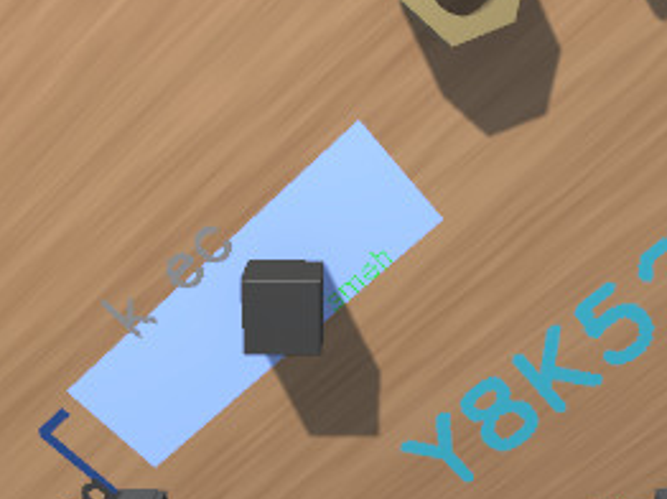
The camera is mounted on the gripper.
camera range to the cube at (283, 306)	20.1 cm
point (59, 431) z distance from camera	23.2 cm
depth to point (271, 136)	21.2 cm
